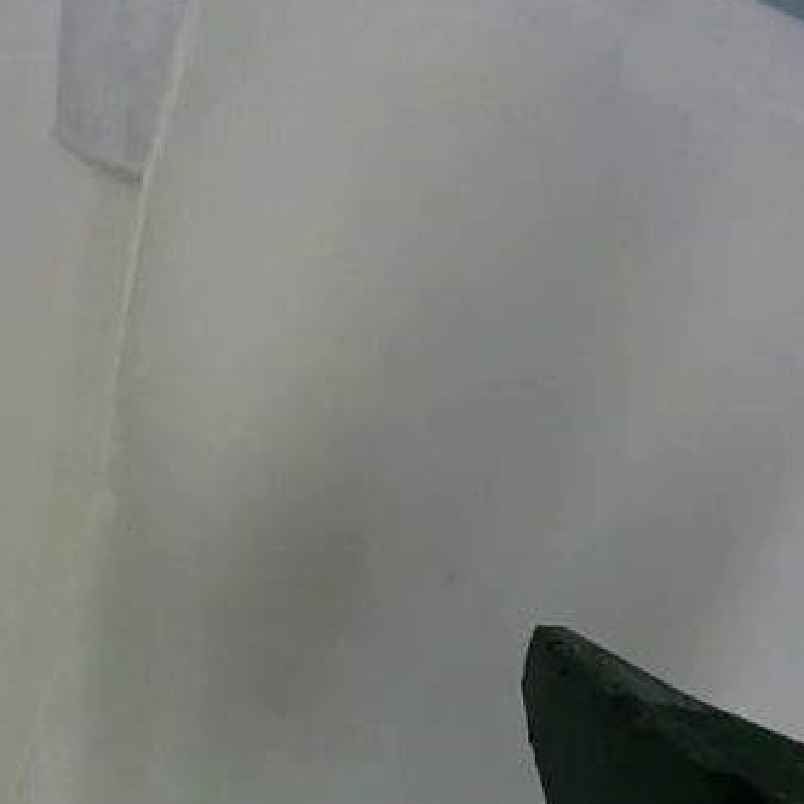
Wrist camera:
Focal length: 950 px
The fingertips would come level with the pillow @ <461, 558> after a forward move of 11 cm.
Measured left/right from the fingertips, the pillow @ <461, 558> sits 7 cm right.
